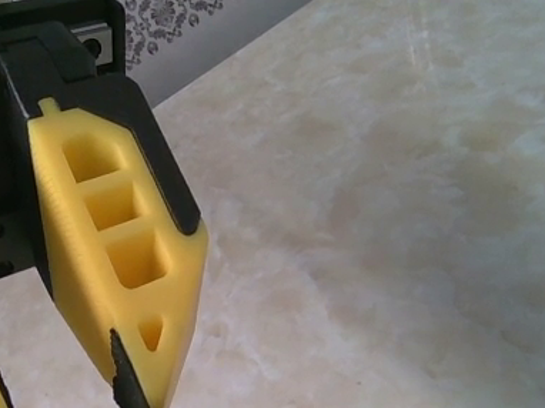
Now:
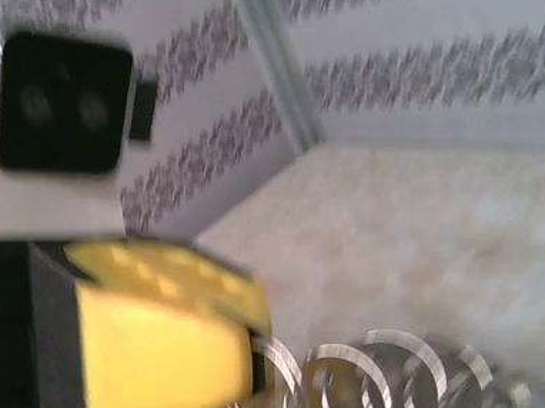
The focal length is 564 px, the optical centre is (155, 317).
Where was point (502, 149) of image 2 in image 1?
out of view
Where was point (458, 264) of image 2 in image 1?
[540, 127]
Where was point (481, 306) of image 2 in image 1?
out of view
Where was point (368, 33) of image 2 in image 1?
out of view
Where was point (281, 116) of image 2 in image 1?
out of view
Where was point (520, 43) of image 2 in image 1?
out of view
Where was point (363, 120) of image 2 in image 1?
out of view
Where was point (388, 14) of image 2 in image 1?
out of view
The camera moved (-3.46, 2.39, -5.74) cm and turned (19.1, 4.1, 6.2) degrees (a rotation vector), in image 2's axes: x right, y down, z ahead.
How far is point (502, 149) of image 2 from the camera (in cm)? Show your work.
Same point in image 1: out of view, so can't triangulate
Depth by eye ≈ 60.2 cm
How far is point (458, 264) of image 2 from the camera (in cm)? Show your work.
Same point in image 1: (540, 127)
Lens distortion: too large to triangulate
Depth by eye ≈ 48.6 cm
